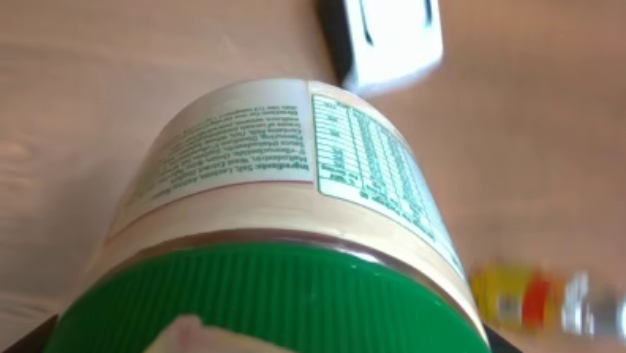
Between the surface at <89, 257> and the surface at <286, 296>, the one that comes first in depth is the surface at <286, 296>.
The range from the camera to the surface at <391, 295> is 67 mm.
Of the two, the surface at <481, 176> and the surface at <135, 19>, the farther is the surface at <481, 176>.
